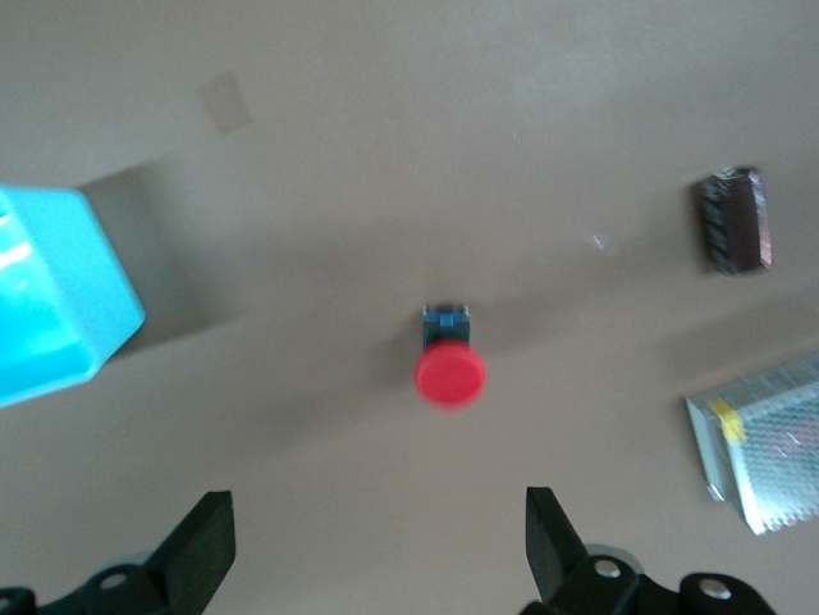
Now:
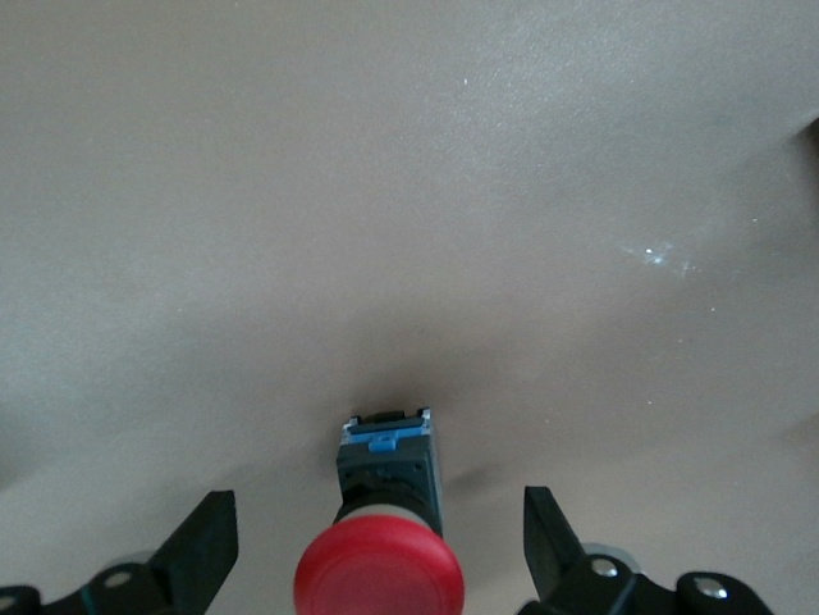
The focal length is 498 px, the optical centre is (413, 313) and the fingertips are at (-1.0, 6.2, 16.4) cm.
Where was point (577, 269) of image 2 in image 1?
[556, 241]
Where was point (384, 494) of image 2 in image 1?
[449, 339]
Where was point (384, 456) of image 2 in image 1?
[448, 329]
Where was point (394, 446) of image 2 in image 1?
[452, 325]
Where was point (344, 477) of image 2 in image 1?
[427, 331]
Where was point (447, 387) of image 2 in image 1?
[478, 297]
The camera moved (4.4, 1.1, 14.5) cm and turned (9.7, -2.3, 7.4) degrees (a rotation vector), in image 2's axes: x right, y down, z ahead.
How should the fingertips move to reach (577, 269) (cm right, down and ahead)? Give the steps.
Same point in image 1: (556, 241)
Lens distortion: small
With the camera's turn undone = (556, 241) rotated by (-9.7, 2.3, -7.4) degrees = (571, 306)
Shift in y = 306 - 269 = 37 px
Pixels from centre = 306 - 313 = -7 px
Depth = (focal length · move down - pixels from centre · move ahead) / shift = (498 · 1.1 - (-7) · 14.5) / 37 = (547.8 - (-101.5)) / 37 = 649.3 / 37 = 17.5 cm
Right of the camera = (x - centre x) · depth / focal length = (577 - 413) · 17.5 / 498 = 5.8 cm
Down from the camera = (y - centre y) · depth / focal length = (269 - 313) · 17.5 / 498 = -1.5 cm
From the fingertips = (right, down, depth) - fingertips = (5.8, -1.5, 17.5) - (-1.0, 6.2, 16.4) = (6.8, -7.7, 1.1) cm
Between the fingers? no
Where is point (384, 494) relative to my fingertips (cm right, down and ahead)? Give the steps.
Same point in image 1: (449, 339)
Lens distortion: small
With the camera's turn undone = (449, 339) rotated by (-9.7, 2.3, -7.4) degrees = (479, 419)
Shift in x = 479 - 384 = 95 px
Pixels from centre = 479 - 413 = 66 px
Depth = (focal length · move right - pixels from centre · move ahead) / shift = (498 · 4.4 - 66 · 14.5) / 95 = (2191.2 - 957) / 95 = 1234.2 / 95 = 13.0 cm
Right of the camera = (x - centre x) · depth / focal length = (384 - 413) · 13.0 / 498 = -0.8 cm
Down from the camera = (y - centre y) · depth / focal length = (494 - 313) · 13.0 / 498 = 4.7 cm
From the fingertips = (right, down, depth) - fingertips = (-0.8, 4.7, 13.0) - (-1.0, 6.2, 16.4) = (0.2, -1.5, -3.4) cm
Between the fingers? maybe
